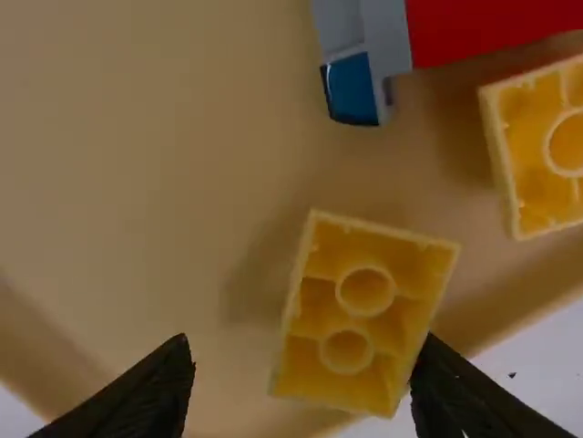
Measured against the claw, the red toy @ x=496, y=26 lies right.
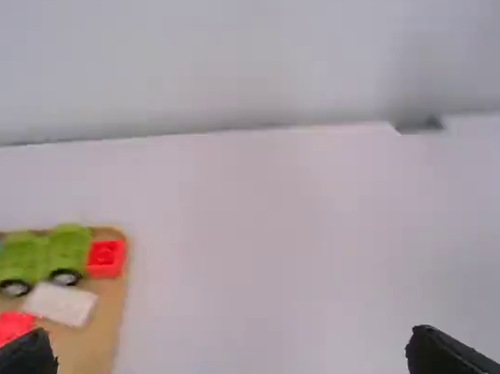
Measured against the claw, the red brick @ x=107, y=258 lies left.
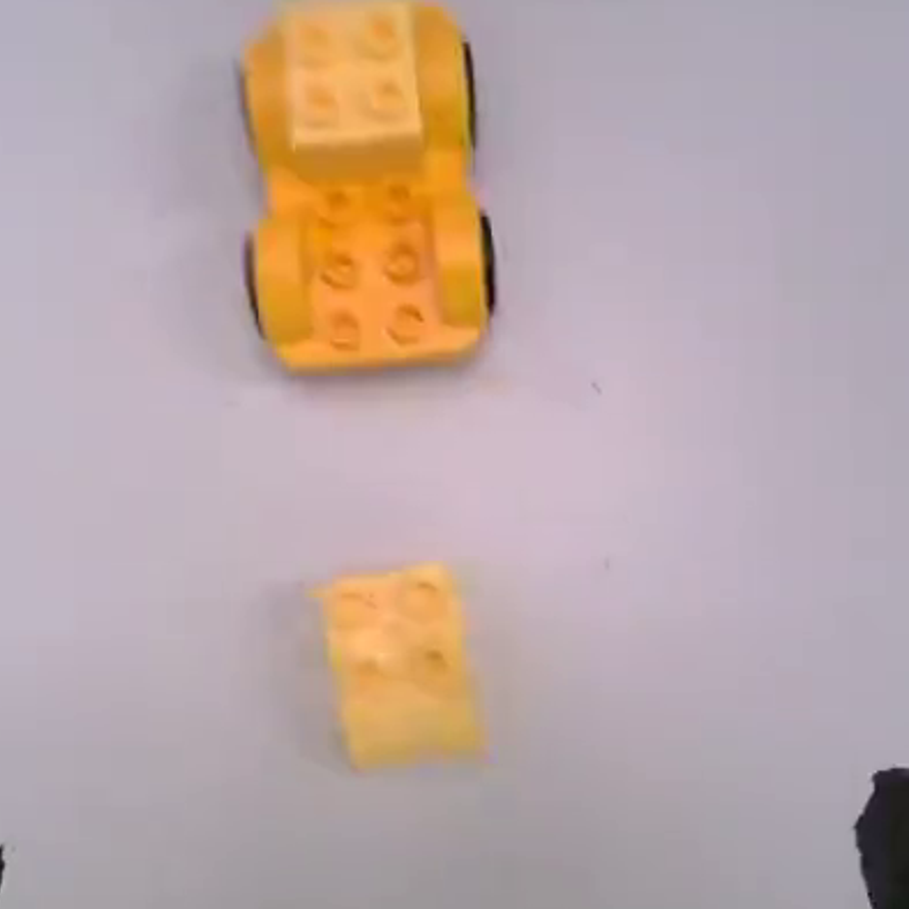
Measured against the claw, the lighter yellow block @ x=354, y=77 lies left.
